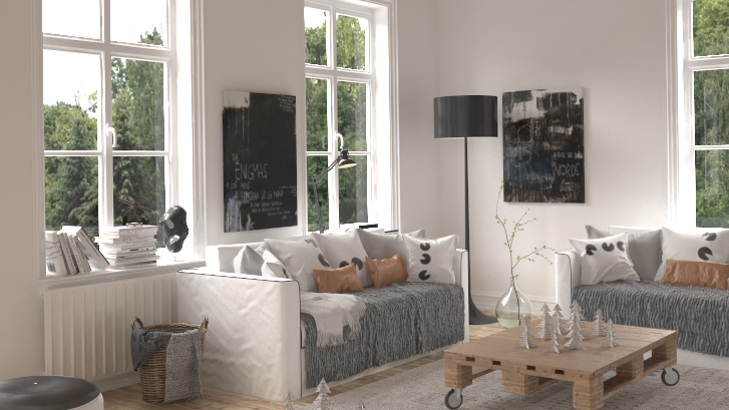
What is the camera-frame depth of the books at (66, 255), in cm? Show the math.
Edges: (59, 231), (72, 274)
Physical size parallel to the image plane ≈ 24.2 cm
Apparent size = sqrt((72 - 59)^2 + (274 - 231)^2) = 45 px
Focal length ≈ 890 px
Distance from the camera = focal length * physical size / apparent size = 890 * 24.2 / 45 = 478.6 cm
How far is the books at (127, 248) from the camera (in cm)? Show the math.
Edges: (100, 247), (155, 248)
Physical size parallel to the image plane ≈ 32.1 cm
Apparent size = sqrt((155 - 100)^2 + (248 - 247)^2) = 55 px
Distance from the camera = focal length * physical size / apparent size = 890 * 32.1 / 55 = 519.4 cm
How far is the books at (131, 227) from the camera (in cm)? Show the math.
Edges: (100, 228), (157, 229)
Physical size parallel to the image plane ≈ 33.3 cm
Apparent size = sqrt((157 - 100)^2 + (229 - 228)^2) = 57 px
Distance from the camera = focal length * physical size / apparent size = 890 * 33.3 / 57 = 519.9 cm
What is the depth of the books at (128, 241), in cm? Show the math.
Edges: (95, 239), (155, 240)
Physical size parallel to the image plane ≈ 35.2 cm
Apparent size = sqrt((155 - 95)^2 + (240 - 239)^2) = 60 px
Distance from the camera = focal length * physical size / apparent size = 890 * 35.2 / 60 = 522.1 cm
